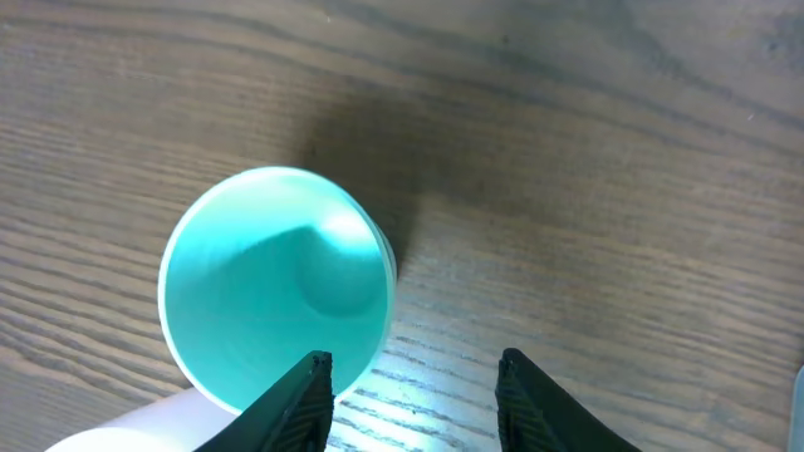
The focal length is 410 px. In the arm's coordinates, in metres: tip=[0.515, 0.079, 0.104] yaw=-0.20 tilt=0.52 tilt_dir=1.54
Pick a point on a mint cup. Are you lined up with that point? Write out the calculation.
Mint cup: pixel (278, 270)
Where the gripper would land: (422, 305)
Error right in the image ≈ -0.066 m
Error up in the image ≈ 0.017 m
Image right, in the arm's axes = (cos(yaw), sin(yaw)) = (cos(-0.20), sin(-0.20)) = (0.980, -0.199)
Image up, in the arm's axes = (-sin(yaw), cos(yaw)) = (0.199, 0.980)
Move = error right × image right + error up × image up = -0.066 × (0.980, -0.199) + 0.017 × (0.199, 0.980) = (-0.061, 0.030) m
Target = tip + move = (0.515, 0.079) + (-0.061, 0.030) = (0.454, 0.109) m
Length of the move = √((-0.061)² + 0.030²) = 0.068 m
Lined up (within 0.02 m)? 0.068 ≥ 0.02, so no
